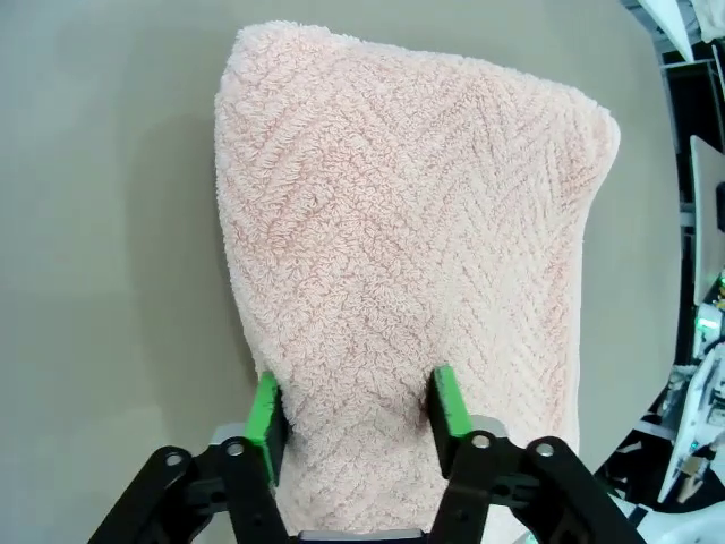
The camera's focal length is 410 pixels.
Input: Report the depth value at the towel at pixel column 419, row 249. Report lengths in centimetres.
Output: Depth: 13.3 centimetres.
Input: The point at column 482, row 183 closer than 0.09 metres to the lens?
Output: No
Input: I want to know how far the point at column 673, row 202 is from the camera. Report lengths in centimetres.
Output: Depth: 50.2 centimetres.
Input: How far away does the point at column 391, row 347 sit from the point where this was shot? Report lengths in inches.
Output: Somewhere near 5.2 inches.
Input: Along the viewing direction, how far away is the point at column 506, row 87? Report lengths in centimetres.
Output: The point at column 506, row 87 sits about 13.9 centimetres away.
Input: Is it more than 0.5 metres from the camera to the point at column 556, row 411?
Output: No
